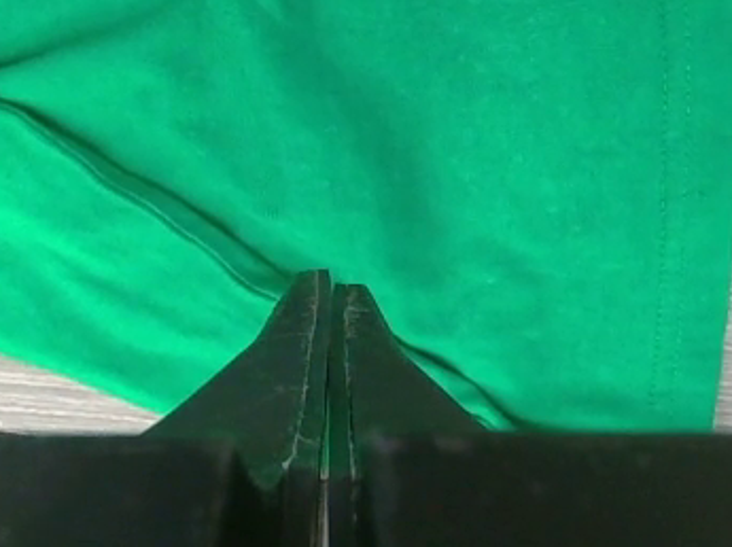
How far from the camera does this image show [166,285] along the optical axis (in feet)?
0.903

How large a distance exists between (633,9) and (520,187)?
5.8cm

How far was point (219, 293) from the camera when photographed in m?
0.272

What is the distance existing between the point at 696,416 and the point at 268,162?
15.5 centimetres

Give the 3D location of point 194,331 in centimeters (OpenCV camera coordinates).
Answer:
(-5.8, 1.9, 28.4)

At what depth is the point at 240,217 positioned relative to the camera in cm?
25.8

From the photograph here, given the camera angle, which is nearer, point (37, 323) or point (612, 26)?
point (612, 26)

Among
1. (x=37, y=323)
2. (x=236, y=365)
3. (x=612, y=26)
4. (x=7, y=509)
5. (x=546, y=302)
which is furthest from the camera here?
(x=37, y=323)

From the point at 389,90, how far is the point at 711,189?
0.093 metres

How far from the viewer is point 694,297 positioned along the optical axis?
0.808ft

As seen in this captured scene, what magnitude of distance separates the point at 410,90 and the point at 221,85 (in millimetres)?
54

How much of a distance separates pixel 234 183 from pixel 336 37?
0.057 meters

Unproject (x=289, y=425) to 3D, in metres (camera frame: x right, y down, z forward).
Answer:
(-0.007, 0.014, 0.081)

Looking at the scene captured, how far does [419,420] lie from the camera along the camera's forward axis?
0.276ft

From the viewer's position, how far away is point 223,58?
0.754ft

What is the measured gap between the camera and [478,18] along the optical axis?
8.49 inches

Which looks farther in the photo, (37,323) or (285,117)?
(37,323)

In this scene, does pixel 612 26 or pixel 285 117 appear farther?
pixel 285 117

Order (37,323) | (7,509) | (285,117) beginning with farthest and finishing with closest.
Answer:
(37,323) → (285,117) → (7,509)

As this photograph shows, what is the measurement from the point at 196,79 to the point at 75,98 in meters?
0.040

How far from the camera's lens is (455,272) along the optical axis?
0.254 metres

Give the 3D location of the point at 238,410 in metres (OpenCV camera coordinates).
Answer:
(-0.013, 0.014, 0.085)

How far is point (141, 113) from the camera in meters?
0.243
